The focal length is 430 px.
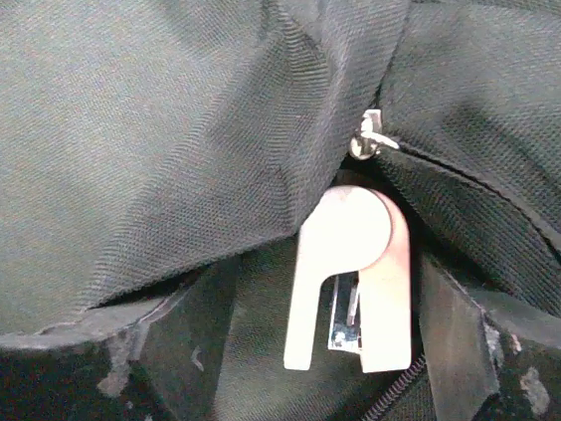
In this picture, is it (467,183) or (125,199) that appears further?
(125,199)

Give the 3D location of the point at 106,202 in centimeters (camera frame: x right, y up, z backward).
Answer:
(-6.3, 0.3, -16.8)

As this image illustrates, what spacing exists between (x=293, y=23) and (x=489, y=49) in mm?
48

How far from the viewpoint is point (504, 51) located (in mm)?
87

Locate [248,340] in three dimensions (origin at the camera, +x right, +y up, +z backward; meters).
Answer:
(-0.009, -0.040, -0.134)

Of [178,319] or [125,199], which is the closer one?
[178,319]

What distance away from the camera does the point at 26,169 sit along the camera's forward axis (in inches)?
6.69

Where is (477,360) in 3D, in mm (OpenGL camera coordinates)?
(39, -30, -81)

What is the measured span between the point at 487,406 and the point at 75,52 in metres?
0.160

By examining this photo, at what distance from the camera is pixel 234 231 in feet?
0.326

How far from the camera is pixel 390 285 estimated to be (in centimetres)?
11.1

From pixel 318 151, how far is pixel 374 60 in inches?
0.94

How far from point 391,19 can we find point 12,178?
149 mm

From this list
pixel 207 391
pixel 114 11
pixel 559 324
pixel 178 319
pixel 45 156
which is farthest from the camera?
pixel 45 156

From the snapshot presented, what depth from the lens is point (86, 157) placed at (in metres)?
0.165

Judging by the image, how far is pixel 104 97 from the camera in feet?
0.514

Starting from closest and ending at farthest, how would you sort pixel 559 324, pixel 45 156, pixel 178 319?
pixel 559 324
pixel 178 319
pixel 45 156

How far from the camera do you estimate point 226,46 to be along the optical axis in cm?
14.0

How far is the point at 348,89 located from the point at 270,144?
2.3 centimetres

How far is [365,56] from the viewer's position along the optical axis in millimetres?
94

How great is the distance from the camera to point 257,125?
0.107 m

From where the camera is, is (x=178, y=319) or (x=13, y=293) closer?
(x=178, y=319)
